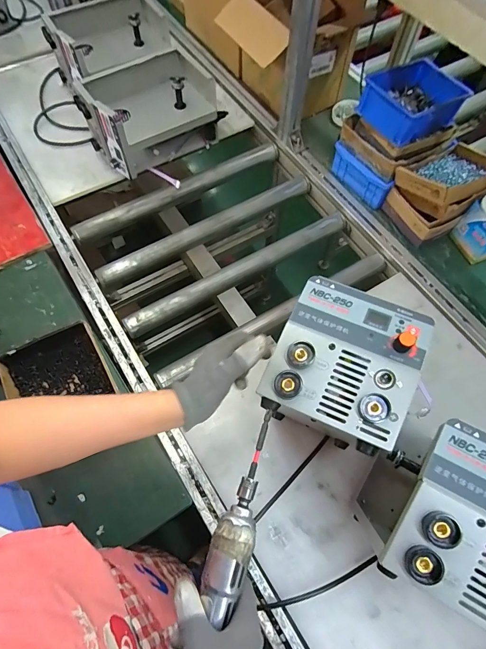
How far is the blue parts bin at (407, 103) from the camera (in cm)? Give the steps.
Opposite edges: (373, 72), (446, 127)
True span ≈ 19.6 cm
Span in the image = sqrt((446 - 373)^2 + (127 - 72)^2) = 91 px
Focal length ≈ 350 px
Depth = focal length * true span / span in the image = 350 * 19.6 / 91 = 75.4 cm
